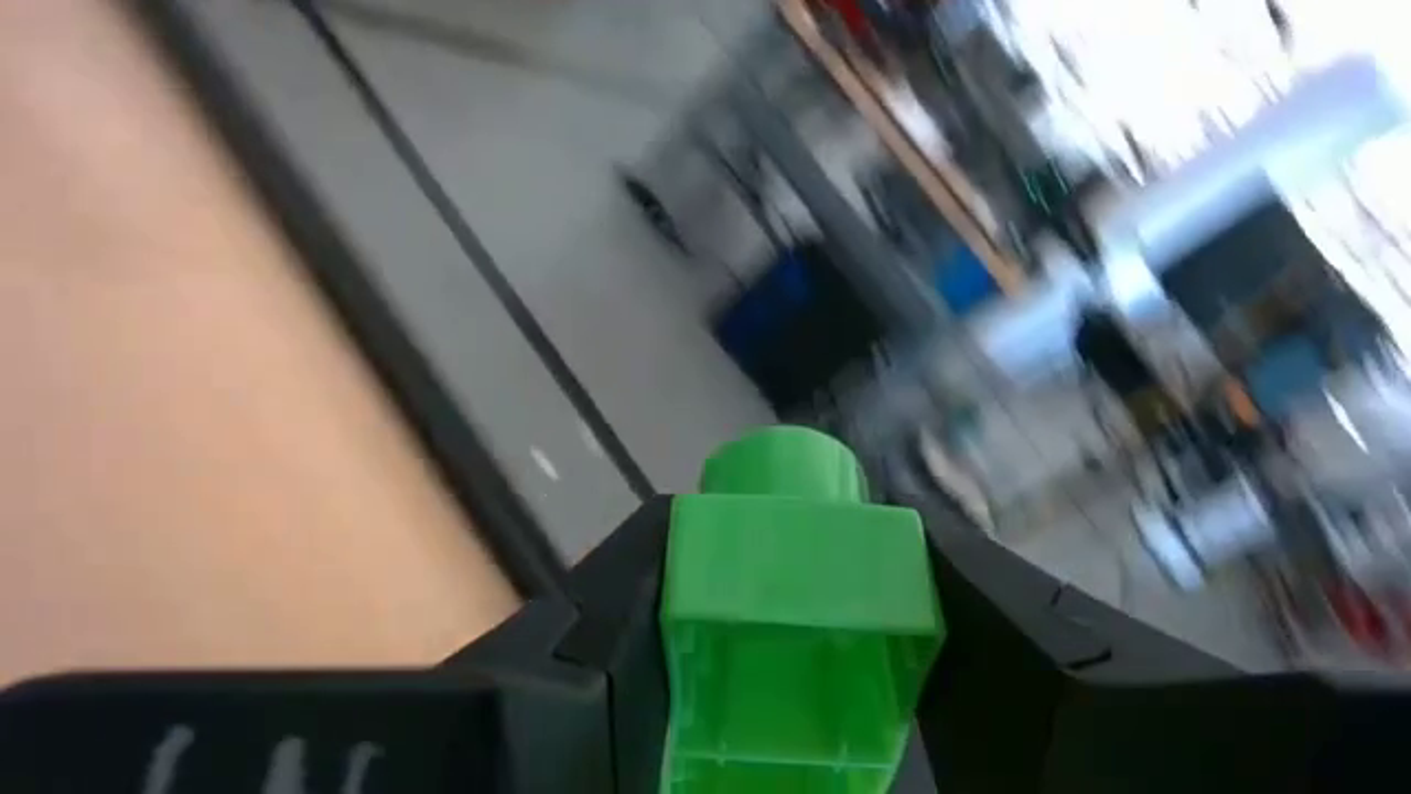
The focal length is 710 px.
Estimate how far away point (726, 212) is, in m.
2.93
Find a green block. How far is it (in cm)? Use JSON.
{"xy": [788, 607], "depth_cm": 7.5}
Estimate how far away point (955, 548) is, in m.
0.08
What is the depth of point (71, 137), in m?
0.29
